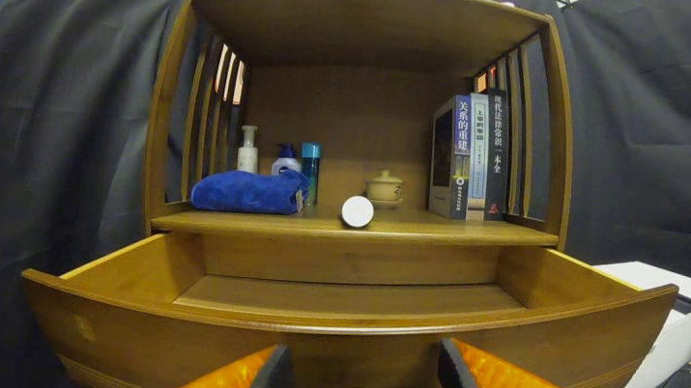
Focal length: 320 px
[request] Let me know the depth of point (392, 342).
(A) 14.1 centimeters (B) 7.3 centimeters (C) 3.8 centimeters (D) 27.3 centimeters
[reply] A
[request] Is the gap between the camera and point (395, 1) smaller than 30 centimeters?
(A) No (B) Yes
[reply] A
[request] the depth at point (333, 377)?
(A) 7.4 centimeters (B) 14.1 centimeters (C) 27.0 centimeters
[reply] B
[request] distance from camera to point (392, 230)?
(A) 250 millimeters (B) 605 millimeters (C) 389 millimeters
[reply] C
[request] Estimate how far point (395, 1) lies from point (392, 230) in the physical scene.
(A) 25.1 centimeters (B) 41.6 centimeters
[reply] B
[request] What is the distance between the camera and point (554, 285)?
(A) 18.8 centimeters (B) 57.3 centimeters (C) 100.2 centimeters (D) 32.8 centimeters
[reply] D
